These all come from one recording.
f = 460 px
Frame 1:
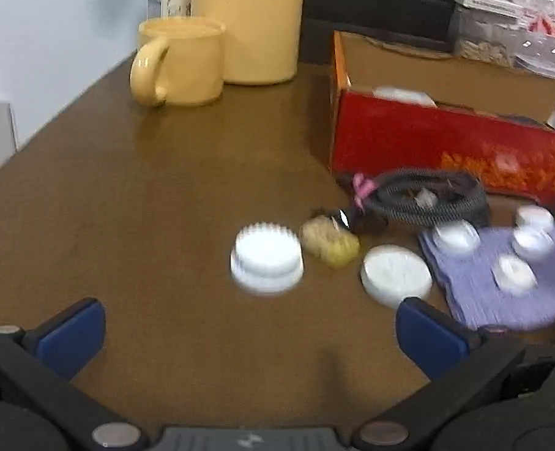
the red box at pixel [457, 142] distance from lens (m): 0.333
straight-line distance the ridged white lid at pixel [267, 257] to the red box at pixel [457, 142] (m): 0.187
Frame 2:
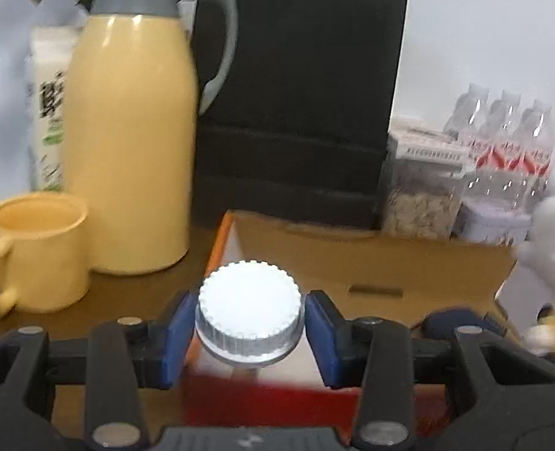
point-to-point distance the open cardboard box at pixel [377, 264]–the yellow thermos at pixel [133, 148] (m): 0.258
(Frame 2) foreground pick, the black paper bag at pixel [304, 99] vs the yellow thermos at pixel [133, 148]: yellow thermos
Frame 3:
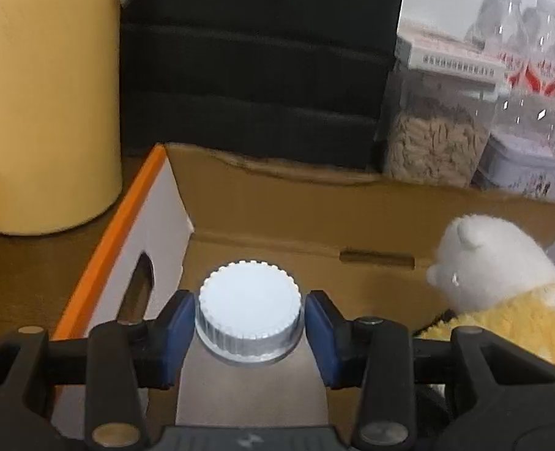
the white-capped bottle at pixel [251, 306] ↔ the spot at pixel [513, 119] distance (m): 0.484
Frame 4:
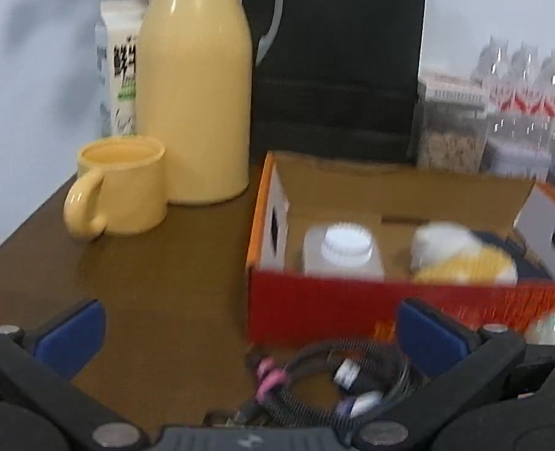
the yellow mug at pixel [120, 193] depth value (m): 0.433
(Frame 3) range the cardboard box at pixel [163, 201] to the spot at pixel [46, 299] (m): 0.097
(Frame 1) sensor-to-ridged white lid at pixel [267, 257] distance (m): 0.248
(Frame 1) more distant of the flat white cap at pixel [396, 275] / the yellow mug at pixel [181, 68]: yellow mug
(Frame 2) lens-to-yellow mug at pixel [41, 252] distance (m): 0.339
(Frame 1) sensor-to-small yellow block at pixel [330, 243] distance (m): 0.272
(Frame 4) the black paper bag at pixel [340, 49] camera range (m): 0.590
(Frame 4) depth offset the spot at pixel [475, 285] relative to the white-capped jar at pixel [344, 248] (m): -0.059
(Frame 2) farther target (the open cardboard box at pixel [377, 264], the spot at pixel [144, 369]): open cardboard box at pixel [377, 264]
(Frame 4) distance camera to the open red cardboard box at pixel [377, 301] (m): 0.300
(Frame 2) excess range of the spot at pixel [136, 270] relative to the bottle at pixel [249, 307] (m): 0.306
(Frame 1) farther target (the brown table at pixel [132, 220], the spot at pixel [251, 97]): spot at pixel [251, 97]
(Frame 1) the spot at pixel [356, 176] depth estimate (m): 0.330
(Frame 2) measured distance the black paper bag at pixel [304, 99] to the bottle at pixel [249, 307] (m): 0.439
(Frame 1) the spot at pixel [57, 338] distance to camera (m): 0.104
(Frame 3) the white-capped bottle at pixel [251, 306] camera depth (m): 0.136
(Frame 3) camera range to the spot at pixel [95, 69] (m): 0.278
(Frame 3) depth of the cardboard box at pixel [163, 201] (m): 0.271
